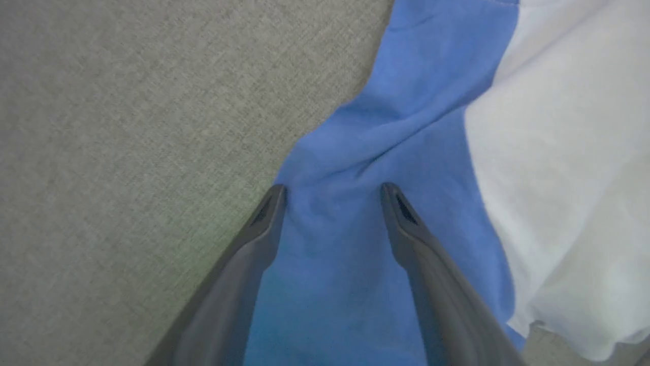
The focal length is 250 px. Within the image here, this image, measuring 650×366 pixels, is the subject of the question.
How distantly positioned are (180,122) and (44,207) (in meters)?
0.070

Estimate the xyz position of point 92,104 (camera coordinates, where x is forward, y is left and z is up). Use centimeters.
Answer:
(9.5, 9.1, 2.7)

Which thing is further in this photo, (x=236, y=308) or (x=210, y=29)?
(x=210, y=29)

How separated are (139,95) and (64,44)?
0.039 metres

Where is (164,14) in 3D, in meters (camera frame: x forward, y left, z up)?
(0.092, 0.061, 0.061)

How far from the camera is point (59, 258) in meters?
0.099

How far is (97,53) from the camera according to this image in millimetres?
93

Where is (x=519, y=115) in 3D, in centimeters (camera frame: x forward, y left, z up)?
(9.8, -7.9, 2.4)

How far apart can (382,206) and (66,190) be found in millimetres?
128

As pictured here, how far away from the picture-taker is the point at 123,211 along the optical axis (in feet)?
0.321

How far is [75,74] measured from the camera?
94 millimetres

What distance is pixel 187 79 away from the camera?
9.4cm

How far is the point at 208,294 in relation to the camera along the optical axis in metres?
0.062

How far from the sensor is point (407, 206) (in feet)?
0.299

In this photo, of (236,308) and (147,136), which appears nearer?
(236,308)

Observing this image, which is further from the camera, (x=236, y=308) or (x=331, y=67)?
(x=331, y=67)

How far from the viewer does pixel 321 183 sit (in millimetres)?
102

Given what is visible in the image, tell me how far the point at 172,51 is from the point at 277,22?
0.135 ft

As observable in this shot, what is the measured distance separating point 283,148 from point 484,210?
8.4 centimetres

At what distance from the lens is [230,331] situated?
5.8 cm

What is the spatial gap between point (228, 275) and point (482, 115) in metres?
0.107
